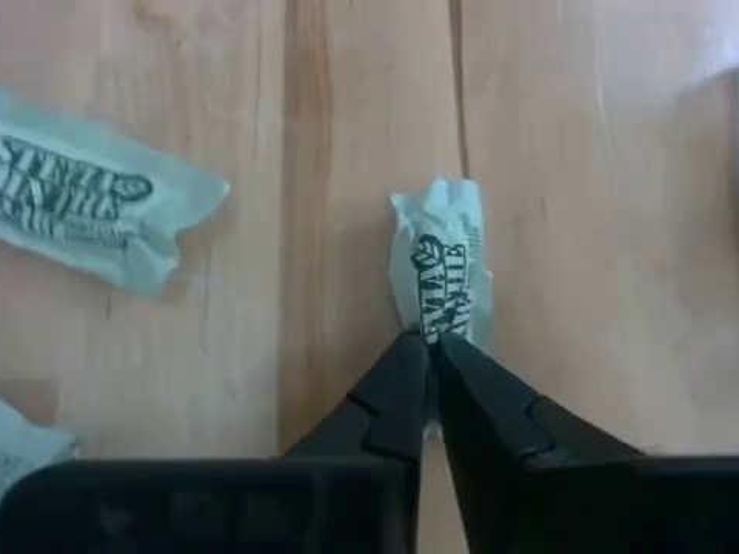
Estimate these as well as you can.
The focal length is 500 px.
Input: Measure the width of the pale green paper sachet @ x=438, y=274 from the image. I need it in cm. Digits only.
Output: 2.1
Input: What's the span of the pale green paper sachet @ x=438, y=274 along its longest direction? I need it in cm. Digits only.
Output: 3.6
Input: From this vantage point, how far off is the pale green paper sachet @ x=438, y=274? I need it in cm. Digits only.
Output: 10.8
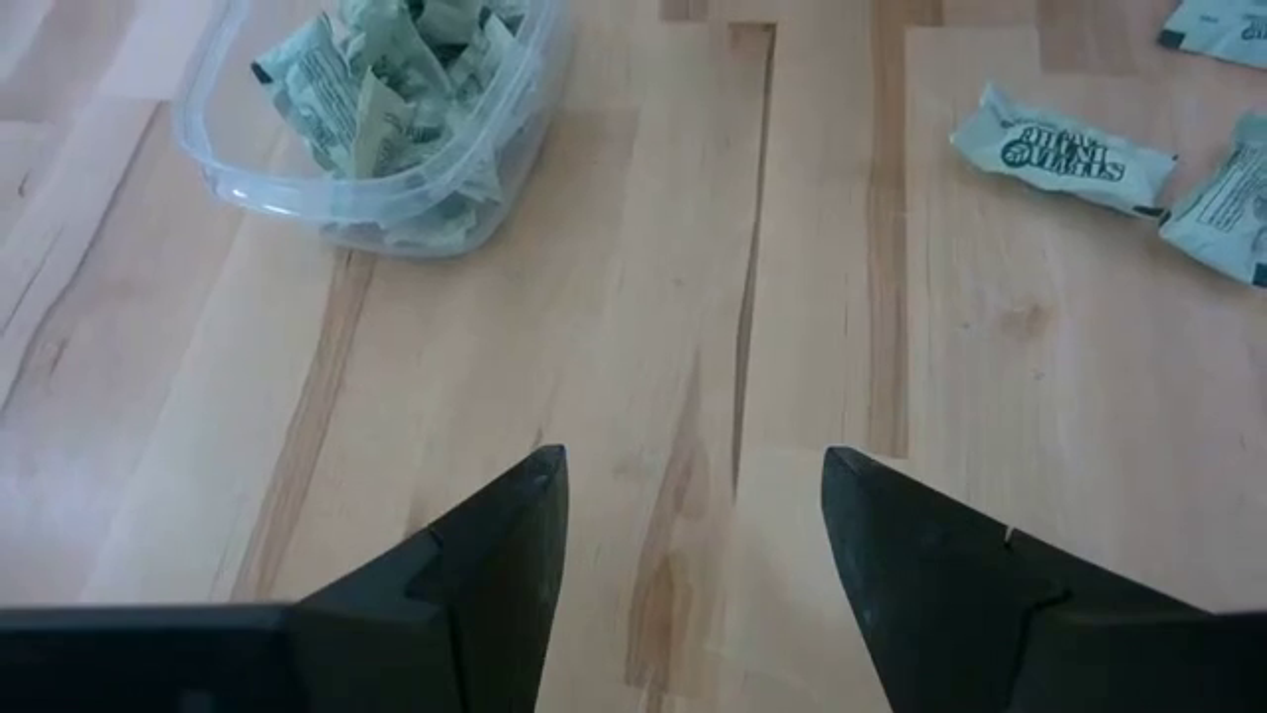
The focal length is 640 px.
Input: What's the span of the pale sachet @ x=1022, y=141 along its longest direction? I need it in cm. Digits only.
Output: 5.7
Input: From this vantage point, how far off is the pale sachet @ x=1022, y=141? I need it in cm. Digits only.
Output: 19.2
